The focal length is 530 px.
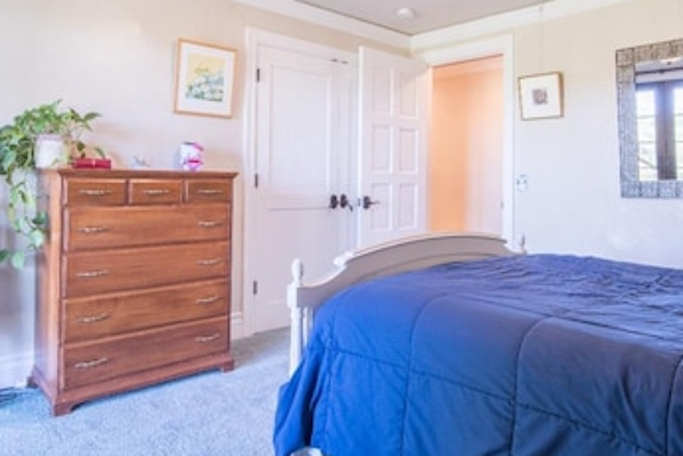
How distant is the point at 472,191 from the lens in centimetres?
606

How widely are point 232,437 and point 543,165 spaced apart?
2.85 m

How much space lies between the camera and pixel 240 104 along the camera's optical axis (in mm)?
3716

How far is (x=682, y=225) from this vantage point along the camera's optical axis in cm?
327

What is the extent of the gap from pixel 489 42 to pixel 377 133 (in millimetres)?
1187

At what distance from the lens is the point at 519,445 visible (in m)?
1.26

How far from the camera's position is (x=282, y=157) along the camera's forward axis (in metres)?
3.98

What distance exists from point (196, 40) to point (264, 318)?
1993mm

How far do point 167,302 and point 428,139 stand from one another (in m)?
2.75

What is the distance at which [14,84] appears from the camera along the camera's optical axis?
9.29ft

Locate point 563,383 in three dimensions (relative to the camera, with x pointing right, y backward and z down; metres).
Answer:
(0.50, -1.21, 0.34)

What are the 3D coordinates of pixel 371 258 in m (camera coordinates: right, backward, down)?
(0.12, -2.00, 0.11)

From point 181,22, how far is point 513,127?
2559 millimetres

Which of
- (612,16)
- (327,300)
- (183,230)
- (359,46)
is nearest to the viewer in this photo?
(327,300)

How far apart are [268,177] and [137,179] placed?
1.28 metres

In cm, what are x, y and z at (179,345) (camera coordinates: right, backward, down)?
(-86, -298, 61)

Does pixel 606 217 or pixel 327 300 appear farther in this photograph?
pixel 606 217

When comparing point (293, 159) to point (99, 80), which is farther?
point (293, 159)

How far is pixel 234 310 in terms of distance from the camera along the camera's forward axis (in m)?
3.83

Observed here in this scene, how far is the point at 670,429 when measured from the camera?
1.04m

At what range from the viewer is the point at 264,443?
238cm

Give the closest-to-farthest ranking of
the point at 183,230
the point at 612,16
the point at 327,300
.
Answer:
1. the point at 327,300
2. the point at 183,230
3. the point at 612,16

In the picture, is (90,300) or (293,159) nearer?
(90,300)
